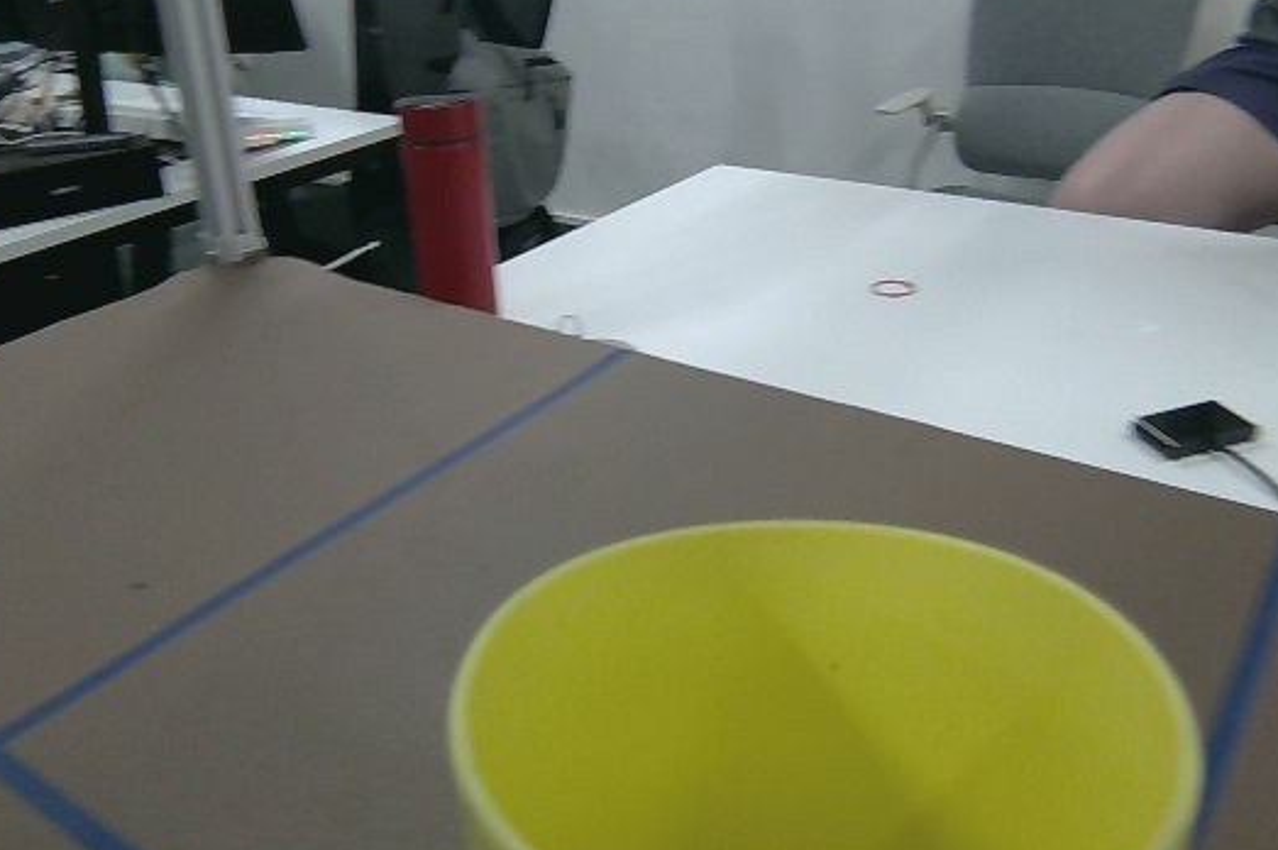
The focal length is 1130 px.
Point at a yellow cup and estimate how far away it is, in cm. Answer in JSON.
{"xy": [766, 714], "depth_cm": 14.3}
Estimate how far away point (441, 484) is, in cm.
58.2
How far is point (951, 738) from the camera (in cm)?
13.8
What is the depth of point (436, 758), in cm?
41.3
